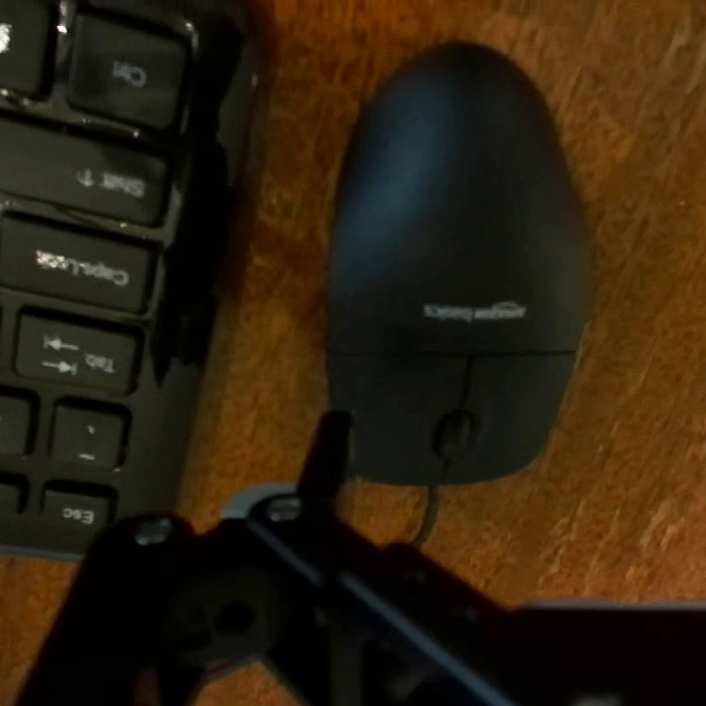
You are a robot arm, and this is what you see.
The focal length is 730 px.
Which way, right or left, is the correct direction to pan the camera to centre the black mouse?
Right.

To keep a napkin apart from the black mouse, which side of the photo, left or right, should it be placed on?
Left.

